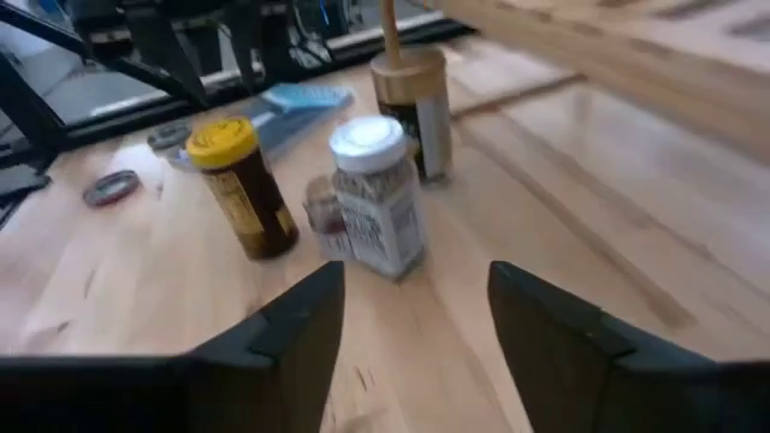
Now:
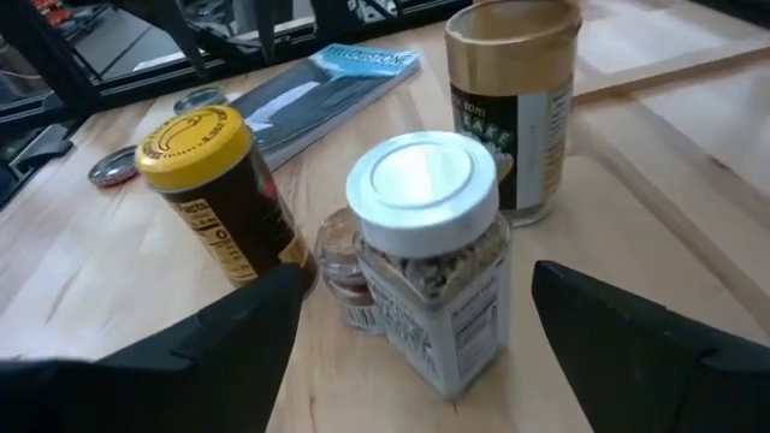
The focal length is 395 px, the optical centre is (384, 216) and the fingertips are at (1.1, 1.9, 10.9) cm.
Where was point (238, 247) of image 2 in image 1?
[252, 206]
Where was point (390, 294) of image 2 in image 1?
[356, 205]
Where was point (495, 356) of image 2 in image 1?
[420, 254]
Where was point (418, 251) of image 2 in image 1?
[371, 167]
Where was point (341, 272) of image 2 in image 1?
[322, 211]
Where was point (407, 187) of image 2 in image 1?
[364, 136]
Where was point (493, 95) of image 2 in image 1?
[402, 105]
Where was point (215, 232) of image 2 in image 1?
[239, 196]
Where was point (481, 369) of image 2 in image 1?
[413, 260]
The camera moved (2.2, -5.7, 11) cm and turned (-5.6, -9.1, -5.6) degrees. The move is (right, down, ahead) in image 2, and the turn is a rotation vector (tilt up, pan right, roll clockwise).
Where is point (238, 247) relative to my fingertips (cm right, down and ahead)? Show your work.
In image 1: (252, 206)
Lens distortion: small
Without the rotation = (252, 206) rotated by (5.6, 9.1, 5.6) degrees = (321, 159)
Shift in y = 159 - 247 = -88 px
Pixels from centre = 159 - 216 = -57 px
Depth = (focal length * move down - pixels from centre * move ahead) / shift = (395 * (-5.7) - (-57) * 11) / (-88) = (-2251.5 - (-627)) / (-88) = -1624.5 / (-88) = 18.5 cm
Right of the camera = (x - centre x) * depth / focal length = (238 - 384) * 18.5 / 395 = -6.8 cm
Down from the camera = (y - centre y) * depth / focal length = (247 - 216) * 18.5 / 395 = 1.5 cm
Offset = (right, down, depth) - fingertips = (-6.8, 1.5, 18.5) - (1.1, 1.9, 10.9) = (-7.9, -0.4, 7.6) cm
Would the fingertips close on that exact spot? no
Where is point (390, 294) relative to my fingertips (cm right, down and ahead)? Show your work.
In image 1: (356, 205)
Lens distortion: small
Without the rotation = (356, 205) rotated by (5.6, 9.1, 5.6) degrees = (422, 166)
Shift in y = 166 - 294 = -128 px
Pixels from centre = 166 - 216 = -50 px
Depth = (focal length * move down - pixels from centre * move ahead) / shift = (395 * (-5.7) - (-50) * 11) / (-128) = (-2251.5 - (-550)) / (-128) = -1701.5 / (-128) = 13.3 cm
Right of the camera = (x - centre x) * depth / focal length = (390 - 384) * 13.3 / 395 = 0.2 cm
Down from the camera = (y - centre y) * depth / focal length = (294 - 216) * 13.3 / 395 = 2.6 cm
Offset = (right, down, depth) - fingertips = (0.2, 2.6, 13.3) - (1.1, 1.9, 10.9) = (-0.9, 0.7, 2.4) cm
Would the fingertips close on that exact spot? no
